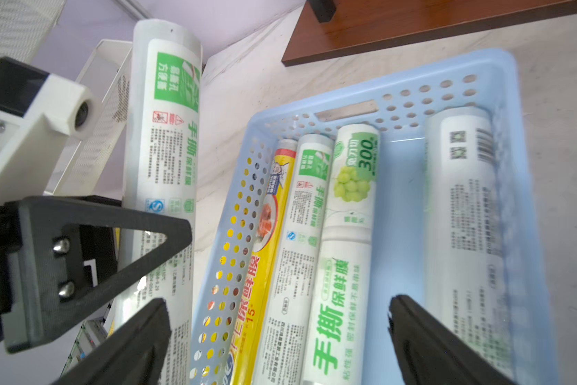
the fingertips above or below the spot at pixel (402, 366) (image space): Above.
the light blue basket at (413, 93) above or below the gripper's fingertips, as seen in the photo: Above.
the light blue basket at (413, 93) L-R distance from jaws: Right 12.1 centimetres.
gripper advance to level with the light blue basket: 15.7 centimetres.
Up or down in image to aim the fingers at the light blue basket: Up.
